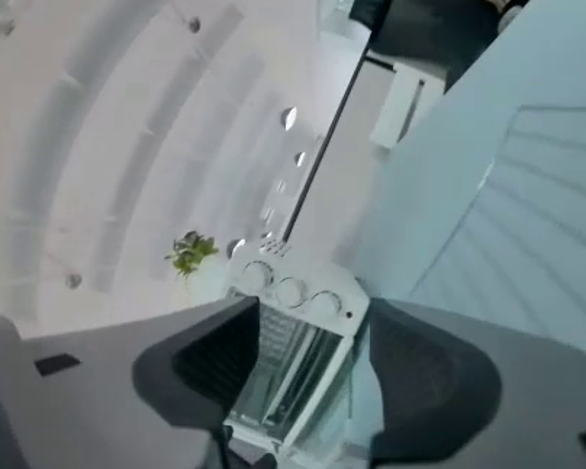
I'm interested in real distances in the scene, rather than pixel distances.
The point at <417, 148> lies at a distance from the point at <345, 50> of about 4243 millimetres.
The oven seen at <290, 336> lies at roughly 637 millimetres from the camera.
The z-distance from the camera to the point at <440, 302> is 214 millimetres.
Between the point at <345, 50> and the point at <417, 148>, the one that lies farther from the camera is the point at <345, 50>.
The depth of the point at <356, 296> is 363 millimetres.
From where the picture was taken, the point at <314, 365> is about 441 millimetres away.
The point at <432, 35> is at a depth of 603 millimetres.
